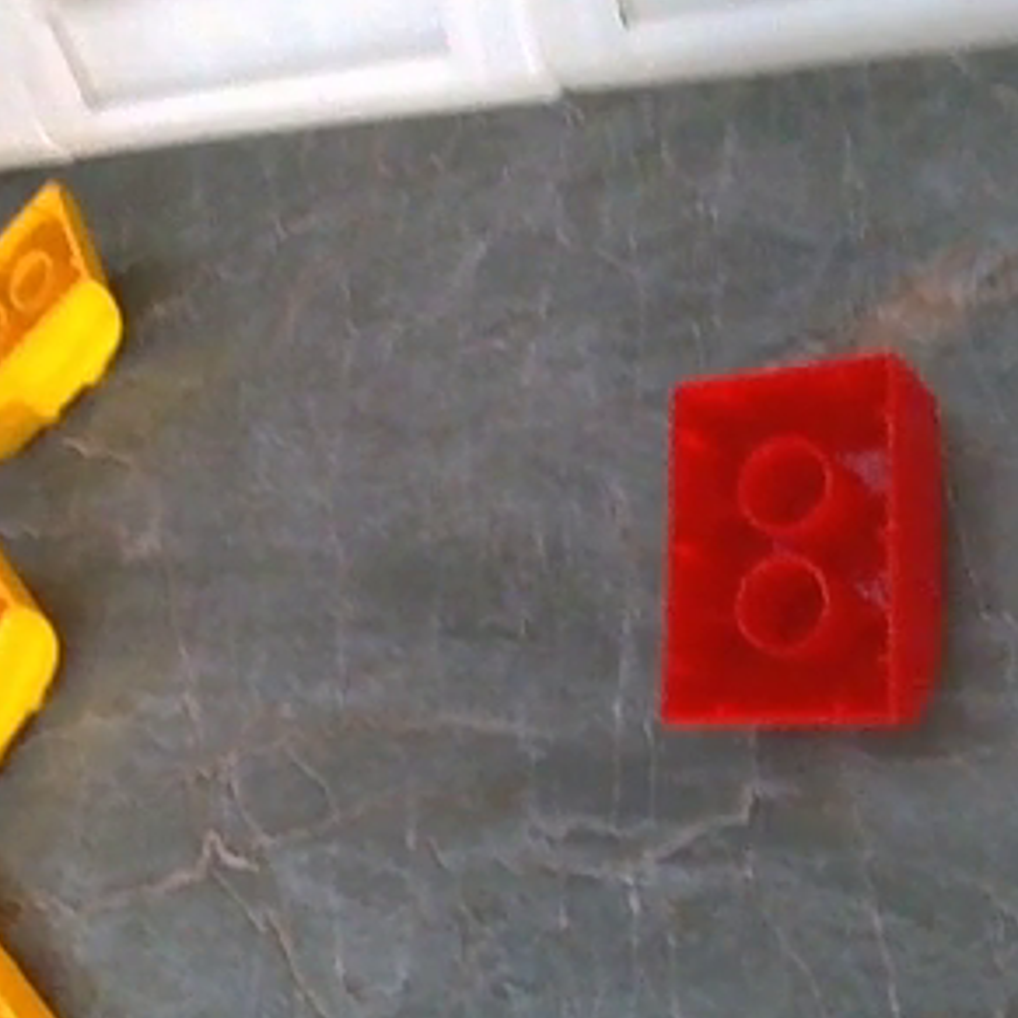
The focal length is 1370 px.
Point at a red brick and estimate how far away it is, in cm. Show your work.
Pixel: (802, 540)
Opposite edges: (802, 365), (802, 725)
Size in pixels = 725 − 365 = 360 px
Real size ≈ 4.7 cm
Depth = focal length × real size / size in pixels = 1370 × 4.7 / 360 = 17.9 cm
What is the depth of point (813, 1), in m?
0.18
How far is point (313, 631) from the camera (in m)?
0.25
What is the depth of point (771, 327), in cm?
21.1
